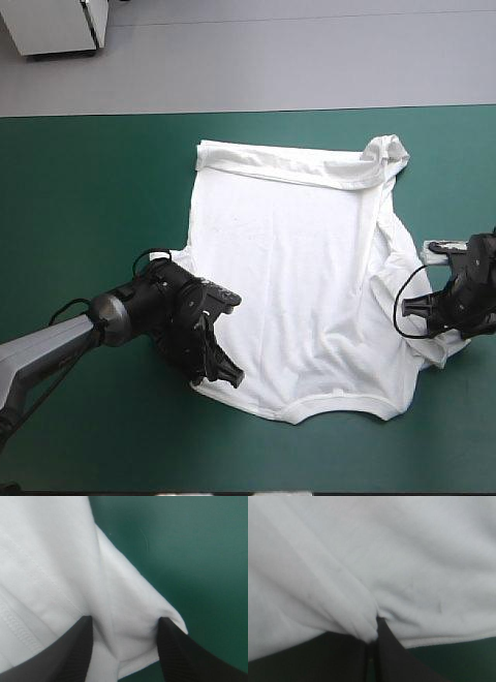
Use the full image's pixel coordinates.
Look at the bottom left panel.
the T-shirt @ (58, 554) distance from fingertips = 0.06m.
